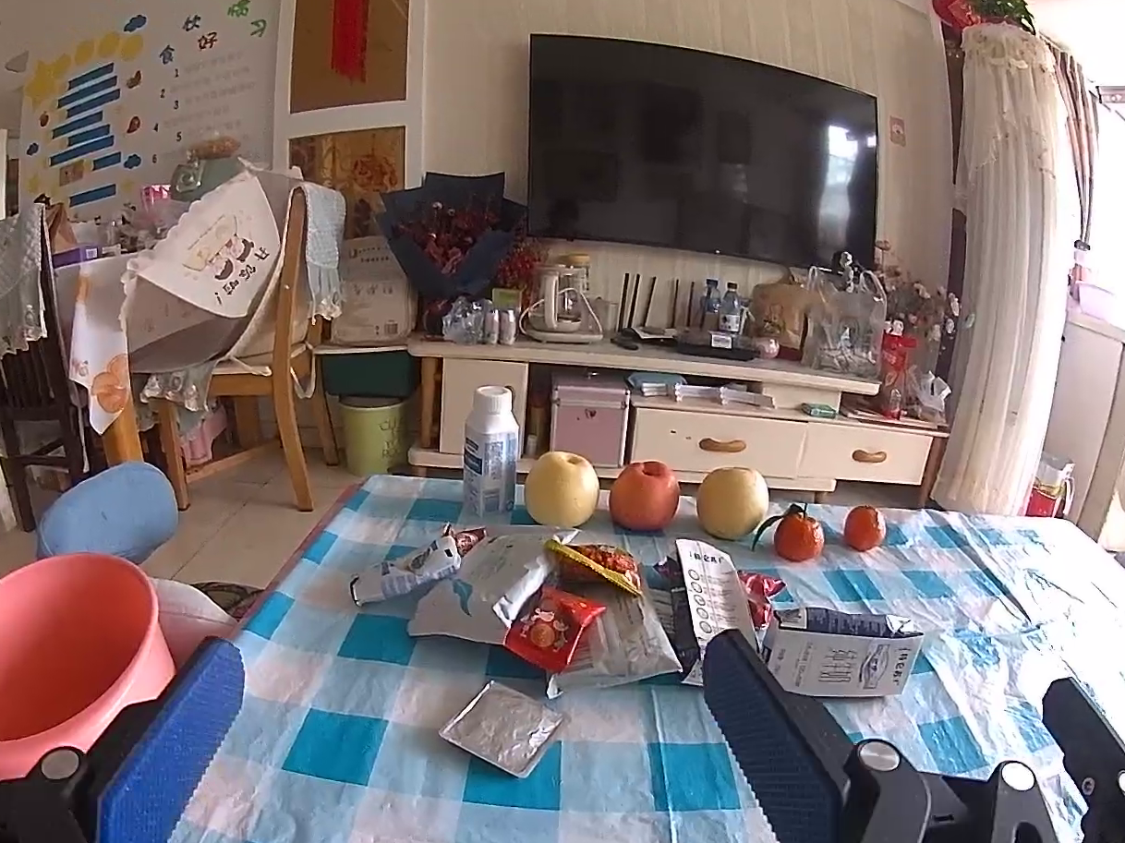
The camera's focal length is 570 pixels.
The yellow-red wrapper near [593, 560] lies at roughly 432 millimetres from the camera.
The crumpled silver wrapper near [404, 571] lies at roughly 466 millimetres from the camera.
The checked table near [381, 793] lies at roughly 298 millimetres from the camera.
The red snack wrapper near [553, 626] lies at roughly 393 millimetres from the camera.
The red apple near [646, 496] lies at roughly 572 millimetres from the camera.
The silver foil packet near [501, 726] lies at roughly 350 millimetres from the camera.
